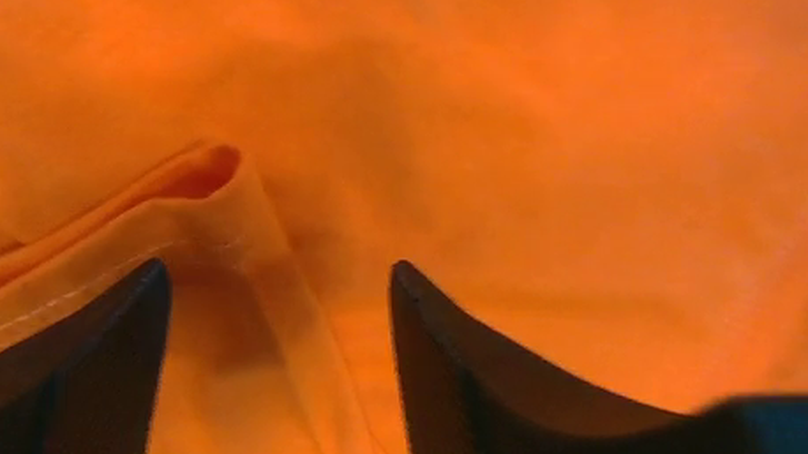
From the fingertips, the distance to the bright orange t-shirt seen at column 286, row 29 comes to 5.5 centimetres.
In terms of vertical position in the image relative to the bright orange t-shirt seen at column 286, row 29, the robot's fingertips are further down.
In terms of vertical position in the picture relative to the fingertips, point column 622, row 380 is further down.
